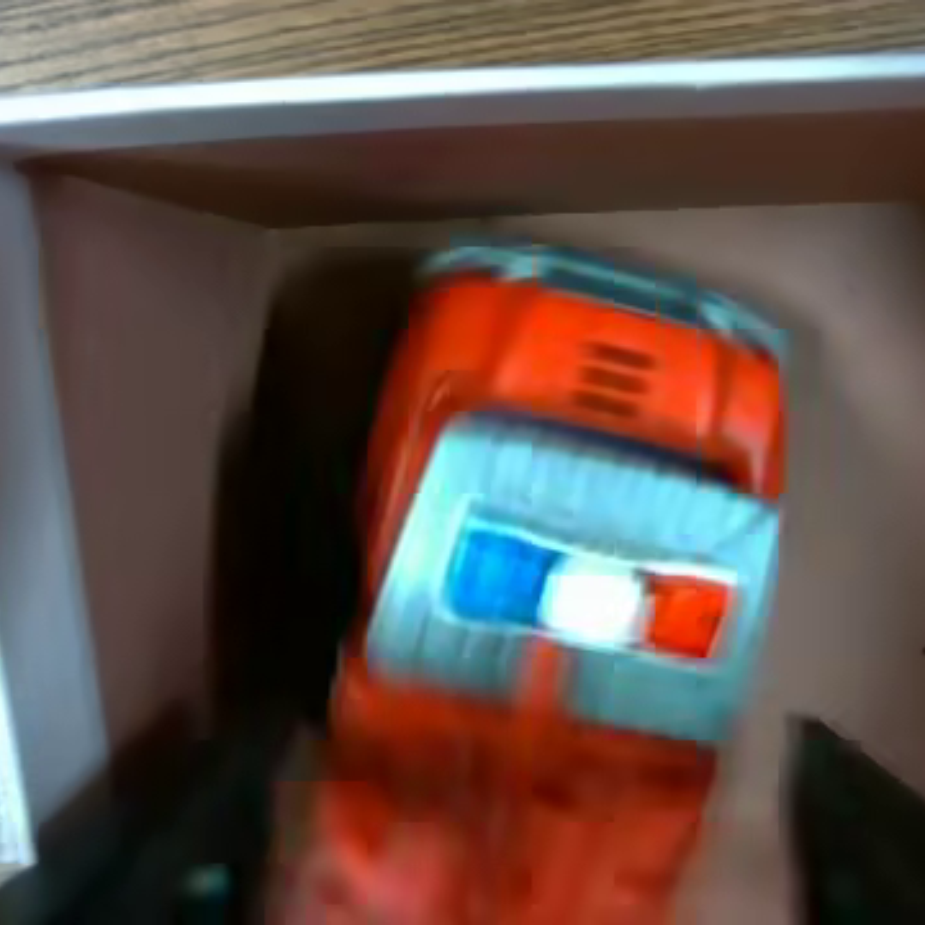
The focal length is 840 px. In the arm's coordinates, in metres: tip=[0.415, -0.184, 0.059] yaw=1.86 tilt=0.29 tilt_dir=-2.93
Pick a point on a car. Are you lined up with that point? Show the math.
Car: at (571, 515)
Where the gripper would land: (526, 760)
Offset right in the image ≈ 0.005 m
Offset up in the image ≈ 0.028 m
Image right, in the arm's axes = (cos(yaw), sin(yaw)) = (cos(1.86), sin(1.86)) = (-0.285, 0.958)
Image up, in the arm's axes = (-sin(yaw), cos(yaw)) = (-0.958, -0.285)
Move = offset right × image right + offset up × image up = 0.005 × (-0.285, 0.958) + 0.028 × (-0.958, -0.285) = (-0.028, -0.003) m
New position = tip + move = (0.415, -0.184) + (-0.028, -0.003) = (0.387, -0.187) m
Distance to move = √((-0.028)² + (-0.003)²) = 0.028 m
Lined up (within 0.02 m)? 0.028 ≥ 0.02, so no
